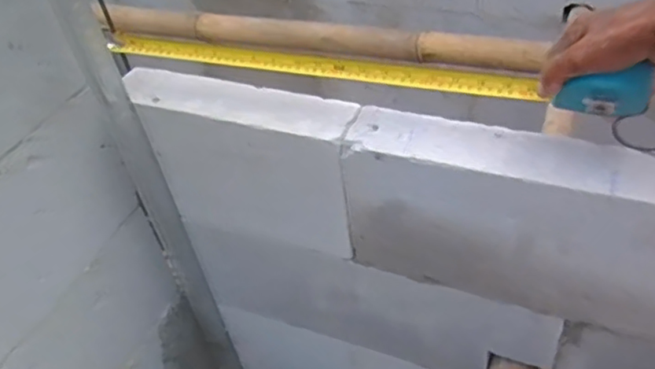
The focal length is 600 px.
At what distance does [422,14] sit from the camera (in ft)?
5.658

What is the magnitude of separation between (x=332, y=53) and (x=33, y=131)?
899 millimetres

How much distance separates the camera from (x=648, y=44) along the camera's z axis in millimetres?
449

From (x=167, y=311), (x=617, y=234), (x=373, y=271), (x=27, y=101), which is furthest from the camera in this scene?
(x=167, y=311)

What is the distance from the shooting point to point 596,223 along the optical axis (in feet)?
1.852

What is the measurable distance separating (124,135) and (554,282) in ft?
1.781

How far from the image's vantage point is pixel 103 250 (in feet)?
2.775

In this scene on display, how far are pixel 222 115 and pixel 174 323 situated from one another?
47.4 centimetres

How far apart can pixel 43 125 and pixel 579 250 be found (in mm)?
614

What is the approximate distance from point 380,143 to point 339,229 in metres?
0.156

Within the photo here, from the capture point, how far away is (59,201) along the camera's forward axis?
2.469 feet

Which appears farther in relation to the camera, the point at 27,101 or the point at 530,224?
the point at 27,101

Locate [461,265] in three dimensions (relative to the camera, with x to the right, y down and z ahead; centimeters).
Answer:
(15.5, 9.4, 69.0)

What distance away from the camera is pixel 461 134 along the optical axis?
63.0cm

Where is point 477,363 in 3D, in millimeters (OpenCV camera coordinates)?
(206, 246, 816)

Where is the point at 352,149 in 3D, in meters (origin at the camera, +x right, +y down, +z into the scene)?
(0.027, -0.037, 0.638)

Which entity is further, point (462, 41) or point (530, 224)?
point (462, 41)

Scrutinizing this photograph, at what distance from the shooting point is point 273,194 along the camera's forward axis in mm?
752

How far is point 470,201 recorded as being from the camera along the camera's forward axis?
61.4 centimetres

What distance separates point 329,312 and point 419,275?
215mm

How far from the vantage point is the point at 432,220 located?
0.660 m

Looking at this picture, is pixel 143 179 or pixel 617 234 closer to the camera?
pixel 617 234

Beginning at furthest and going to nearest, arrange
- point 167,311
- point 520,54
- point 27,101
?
1. point 520,54
2. point 167,311
3. point 27,101
